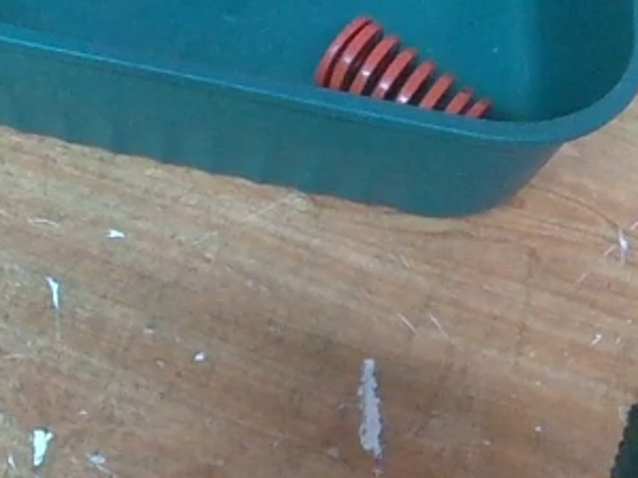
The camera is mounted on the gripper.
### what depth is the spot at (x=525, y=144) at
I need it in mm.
Around 213 millimetres.

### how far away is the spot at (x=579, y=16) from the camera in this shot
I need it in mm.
Around 278 millimetres.

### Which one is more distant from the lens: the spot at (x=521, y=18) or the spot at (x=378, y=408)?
The spot at (x=521, y=18).

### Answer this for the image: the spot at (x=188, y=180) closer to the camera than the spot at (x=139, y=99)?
No.

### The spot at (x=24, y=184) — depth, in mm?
Around 254 millimetres.

